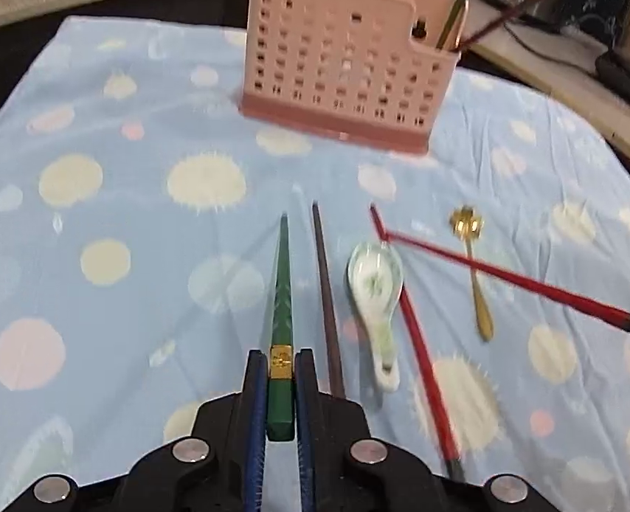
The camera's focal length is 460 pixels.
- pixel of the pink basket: column 342, row 74
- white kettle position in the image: can't see any white kettle
